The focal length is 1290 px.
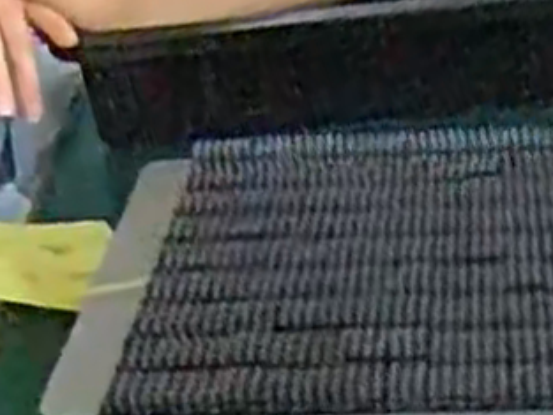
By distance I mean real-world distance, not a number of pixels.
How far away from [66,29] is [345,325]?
0.281 m

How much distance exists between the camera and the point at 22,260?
66.2 centimetres

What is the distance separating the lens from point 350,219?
62.8 centimetres

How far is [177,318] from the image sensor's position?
0.562 m

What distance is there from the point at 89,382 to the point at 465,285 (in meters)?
0.167

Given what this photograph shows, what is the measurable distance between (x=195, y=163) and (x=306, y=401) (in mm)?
203

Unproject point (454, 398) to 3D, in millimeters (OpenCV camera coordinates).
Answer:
(71, 76, 508)

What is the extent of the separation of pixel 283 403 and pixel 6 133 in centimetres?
48.2

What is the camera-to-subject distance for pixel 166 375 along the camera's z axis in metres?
0.532

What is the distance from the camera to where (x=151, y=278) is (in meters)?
0.597

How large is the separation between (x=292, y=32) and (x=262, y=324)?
0.882ft

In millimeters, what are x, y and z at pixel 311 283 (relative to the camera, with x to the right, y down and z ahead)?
(16, 34, 576)

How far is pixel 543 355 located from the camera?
1.705ft

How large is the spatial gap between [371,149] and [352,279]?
0.385 ft

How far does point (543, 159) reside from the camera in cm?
65.6

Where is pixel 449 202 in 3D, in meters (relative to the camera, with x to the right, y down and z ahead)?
(0.086, -0.003, 0.633)

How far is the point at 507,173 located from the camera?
0.647m

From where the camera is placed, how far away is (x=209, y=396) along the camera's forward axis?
0.521 meters
